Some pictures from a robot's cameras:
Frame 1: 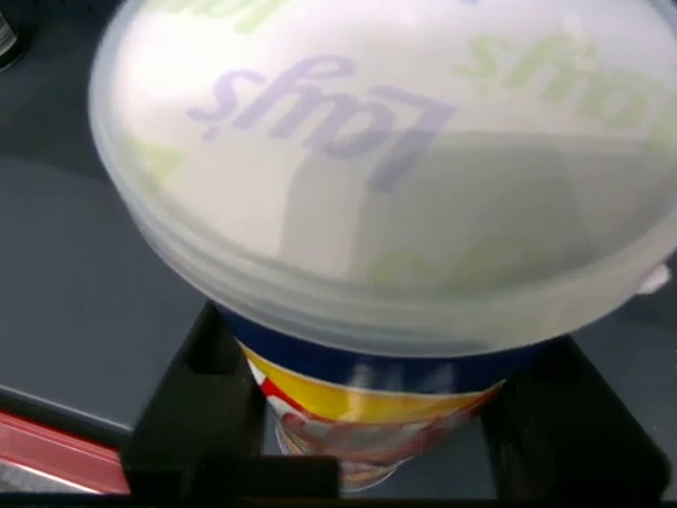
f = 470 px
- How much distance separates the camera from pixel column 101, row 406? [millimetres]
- I'd say 217 millimeters.
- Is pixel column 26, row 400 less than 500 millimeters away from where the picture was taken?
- yes
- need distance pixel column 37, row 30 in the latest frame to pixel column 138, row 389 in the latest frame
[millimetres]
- They're about 315 millimeters apart.
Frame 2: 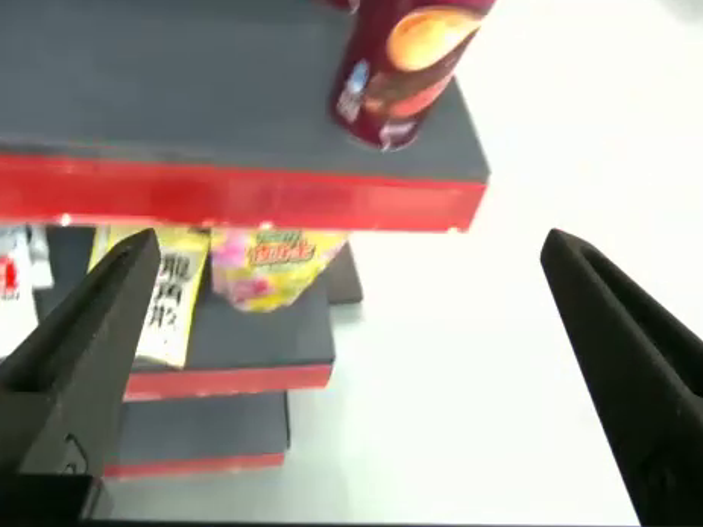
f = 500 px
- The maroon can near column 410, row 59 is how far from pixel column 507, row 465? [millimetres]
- Roughly 1157 millimeters.
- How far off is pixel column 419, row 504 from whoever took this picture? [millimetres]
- About 1105 millimeters from the camera.
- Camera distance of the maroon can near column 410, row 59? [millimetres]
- Estimated at 260 millimeters.
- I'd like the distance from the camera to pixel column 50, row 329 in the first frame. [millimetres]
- Around 236 millimeters.
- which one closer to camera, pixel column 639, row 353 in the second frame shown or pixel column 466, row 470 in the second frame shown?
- That would be pixel column 639, row 353 in the second frame shown.
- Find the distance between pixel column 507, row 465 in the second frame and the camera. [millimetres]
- Its depth is about 1202 millimeters.
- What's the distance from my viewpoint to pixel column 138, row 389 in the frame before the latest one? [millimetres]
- Approximately 223 millimeters.
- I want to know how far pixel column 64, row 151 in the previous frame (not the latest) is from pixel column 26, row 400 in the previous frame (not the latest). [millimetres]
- Just about 164 millimeters.
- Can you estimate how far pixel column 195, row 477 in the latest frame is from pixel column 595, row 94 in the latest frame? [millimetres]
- Somewhere around 1853 millimeters.
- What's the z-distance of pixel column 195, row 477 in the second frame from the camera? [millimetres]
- 993 millimeters.
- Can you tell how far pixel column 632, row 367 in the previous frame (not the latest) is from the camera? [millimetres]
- Maybe 242 millimeters.
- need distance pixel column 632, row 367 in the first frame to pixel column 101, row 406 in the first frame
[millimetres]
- Best guess: 264 millimeters.
